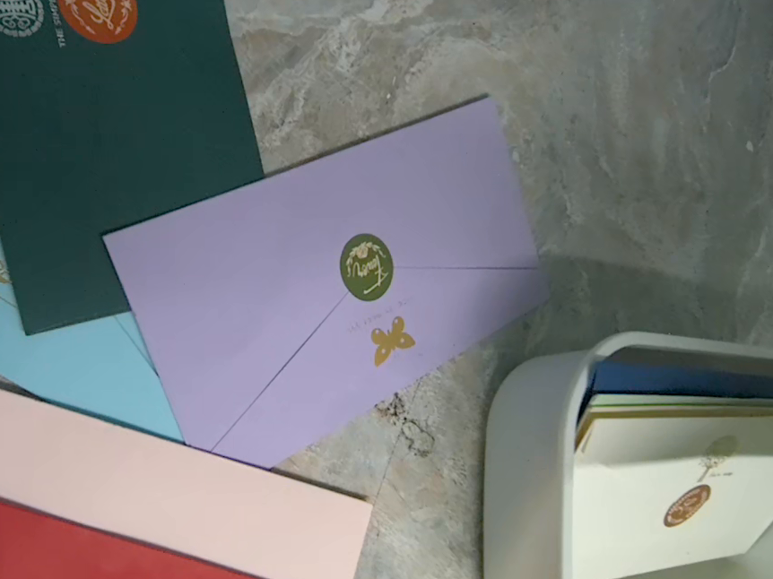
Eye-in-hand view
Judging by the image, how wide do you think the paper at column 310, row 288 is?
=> Around 0.109 m, I'd say.
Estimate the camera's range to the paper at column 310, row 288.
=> 0.275 m, roughly.
